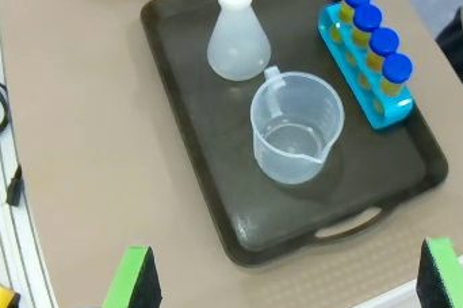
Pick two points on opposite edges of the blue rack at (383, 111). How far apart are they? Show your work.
Real size ≈ 17.7 cm
Edges: (332, 4), (398, 122)
Size in the image = √((398 - 332)² + (122 - 4)²) = 135 px
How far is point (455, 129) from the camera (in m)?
0.628
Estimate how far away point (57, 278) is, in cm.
52.6
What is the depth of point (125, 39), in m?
0.669
